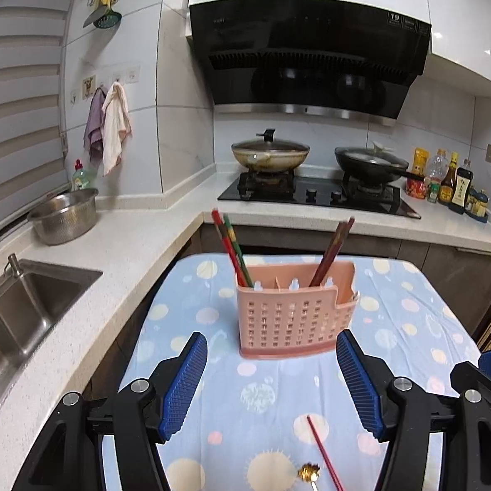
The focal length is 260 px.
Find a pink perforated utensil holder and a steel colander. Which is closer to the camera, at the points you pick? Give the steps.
Pink perforated utensil holder: at (294, 319), depth ~ 36.0 cm
Steel colander: at (64, 215), depth ~ 55.5 cm
Comparison: 36.0 < 55.5
Answer: pink perforated utensil holder
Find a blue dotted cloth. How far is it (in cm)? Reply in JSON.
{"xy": [270, 396], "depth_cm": 34.0}
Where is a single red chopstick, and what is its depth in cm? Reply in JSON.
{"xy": [332, 471], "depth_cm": 23.9}
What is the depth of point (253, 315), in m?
0.35
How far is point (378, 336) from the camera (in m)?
0.44
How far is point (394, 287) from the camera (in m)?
0.57
